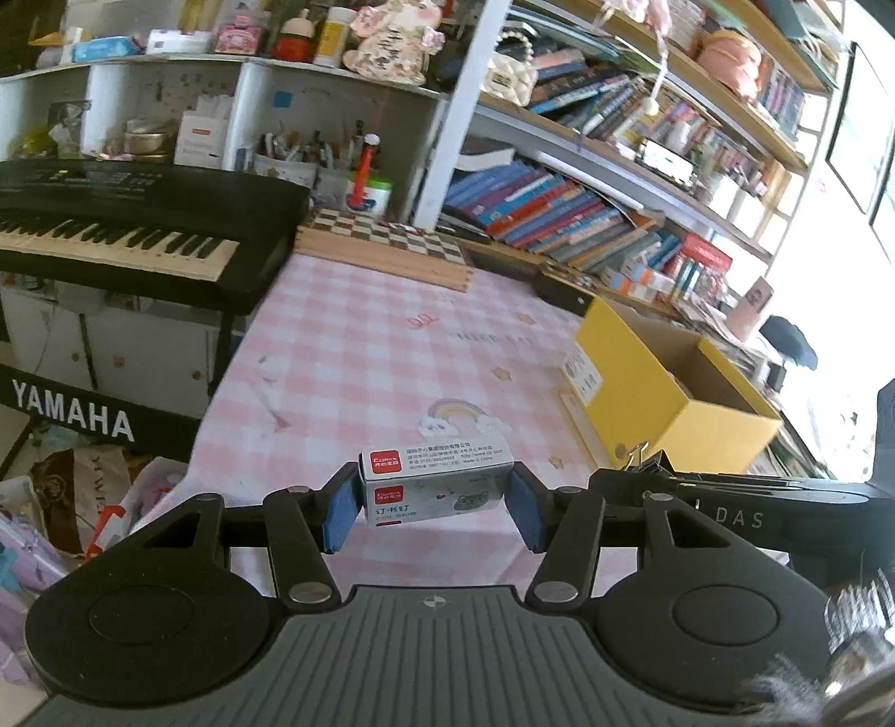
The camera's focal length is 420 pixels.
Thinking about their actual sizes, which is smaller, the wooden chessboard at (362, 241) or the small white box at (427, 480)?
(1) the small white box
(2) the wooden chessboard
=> (1)
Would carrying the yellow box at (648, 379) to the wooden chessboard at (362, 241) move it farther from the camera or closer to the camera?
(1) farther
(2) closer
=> (1)
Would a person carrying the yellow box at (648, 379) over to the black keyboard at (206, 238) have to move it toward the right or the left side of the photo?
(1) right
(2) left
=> (2)
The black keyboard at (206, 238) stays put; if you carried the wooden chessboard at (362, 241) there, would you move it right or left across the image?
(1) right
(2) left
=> (2)
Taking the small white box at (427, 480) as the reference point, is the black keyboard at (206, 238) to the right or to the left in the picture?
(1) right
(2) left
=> (2)
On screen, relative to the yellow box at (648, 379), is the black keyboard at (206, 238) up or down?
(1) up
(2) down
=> (1)
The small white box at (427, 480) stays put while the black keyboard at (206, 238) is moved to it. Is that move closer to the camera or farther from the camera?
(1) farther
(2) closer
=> (2)
